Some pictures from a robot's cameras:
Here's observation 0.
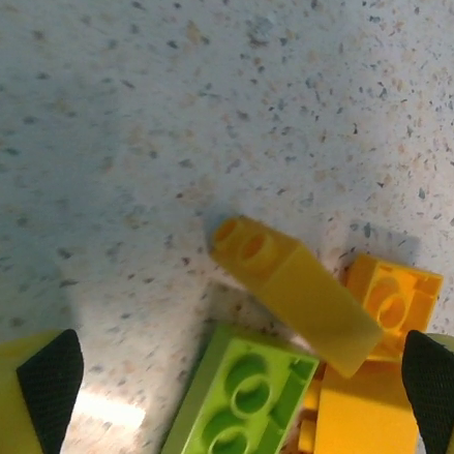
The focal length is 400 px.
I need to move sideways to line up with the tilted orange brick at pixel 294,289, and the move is 11 mm right.
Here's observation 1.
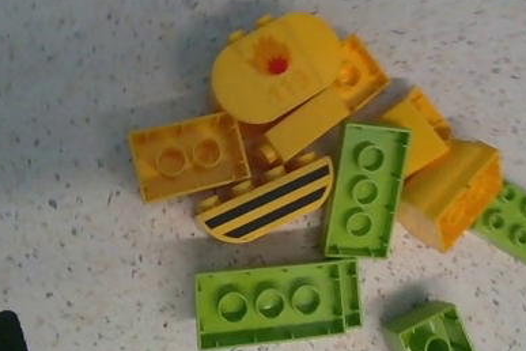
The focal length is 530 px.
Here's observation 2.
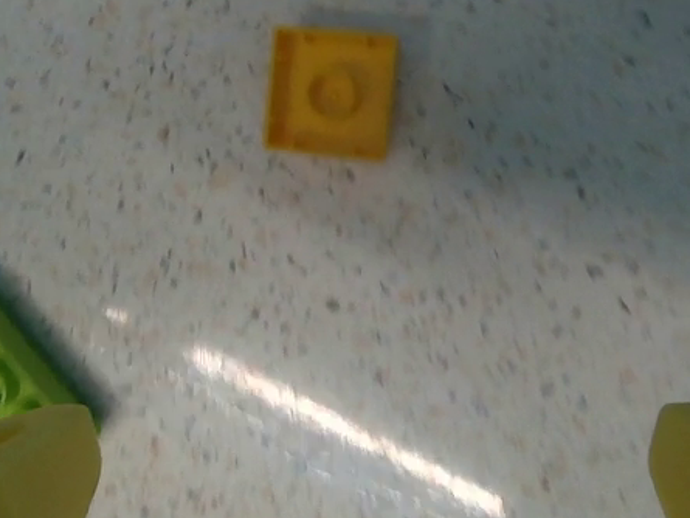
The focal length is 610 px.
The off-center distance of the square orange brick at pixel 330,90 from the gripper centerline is 10 mm left.
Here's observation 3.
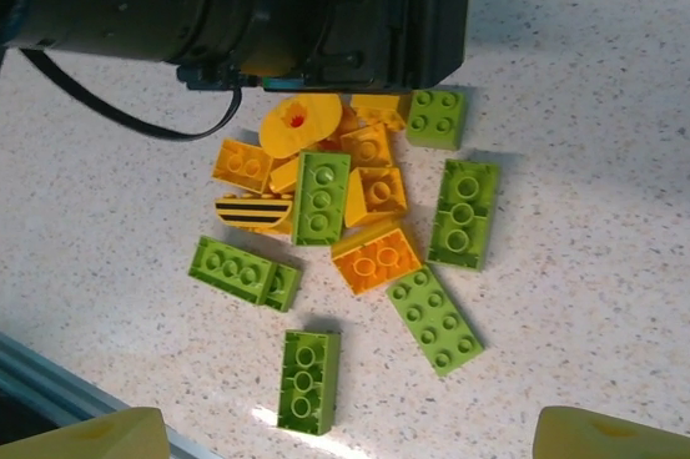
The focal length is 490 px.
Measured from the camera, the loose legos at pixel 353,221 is 314 mm away.
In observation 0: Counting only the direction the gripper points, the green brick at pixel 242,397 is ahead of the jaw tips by 12 mm.
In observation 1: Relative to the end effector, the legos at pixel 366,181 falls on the right.
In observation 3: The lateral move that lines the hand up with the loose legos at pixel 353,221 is 5 mm right.
